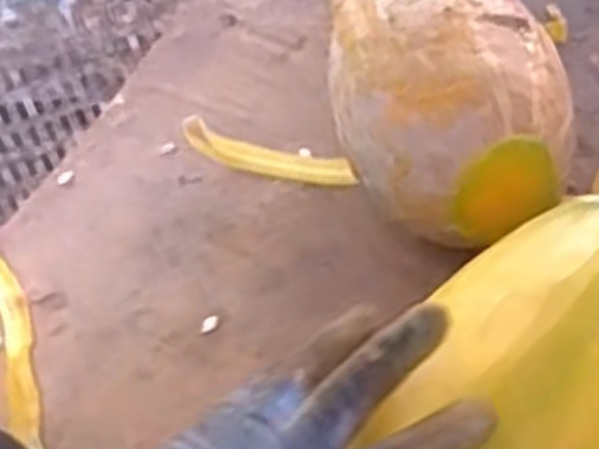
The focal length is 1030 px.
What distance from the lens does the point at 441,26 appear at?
546mm

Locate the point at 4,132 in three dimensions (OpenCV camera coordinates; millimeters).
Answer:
(-280, -86, 1036)

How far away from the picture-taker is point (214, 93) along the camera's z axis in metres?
0.722

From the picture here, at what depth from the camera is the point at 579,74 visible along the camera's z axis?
0.680 meters

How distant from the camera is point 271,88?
2.363 feet

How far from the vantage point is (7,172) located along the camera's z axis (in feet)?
3.493

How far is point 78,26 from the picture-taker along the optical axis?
0.991 metres

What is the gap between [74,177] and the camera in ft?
2.338

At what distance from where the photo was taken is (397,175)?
0.535 meters

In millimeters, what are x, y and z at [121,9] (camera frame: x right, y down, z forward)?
(-160, -196, 990)

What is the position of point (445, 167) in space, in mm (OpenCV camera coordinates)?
(74, -29, 520)

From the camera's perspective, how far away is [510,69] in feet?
1.741
